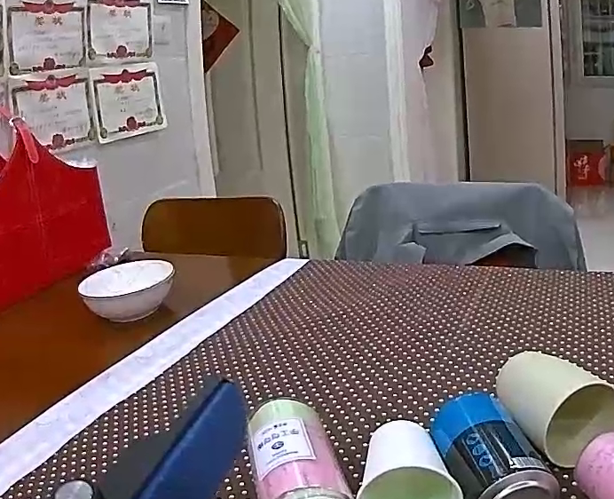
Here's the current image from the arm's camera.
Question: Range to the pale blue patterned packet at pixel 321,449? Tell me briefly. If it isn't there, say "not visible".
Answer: not visible

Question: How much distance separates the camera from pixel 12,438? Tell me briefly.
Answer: 54 cm, roughly.

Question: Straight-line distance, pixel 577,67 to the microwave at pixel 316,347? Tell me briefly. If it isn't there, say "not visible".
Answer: not visible

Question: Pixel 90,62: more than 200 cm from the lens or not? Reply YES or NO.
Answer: NO.

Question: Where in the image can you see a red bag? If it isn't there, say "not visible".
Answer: 18,231

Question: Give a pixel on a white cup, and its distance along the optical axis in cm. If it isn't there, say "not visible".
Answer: 411,495, 35 cm

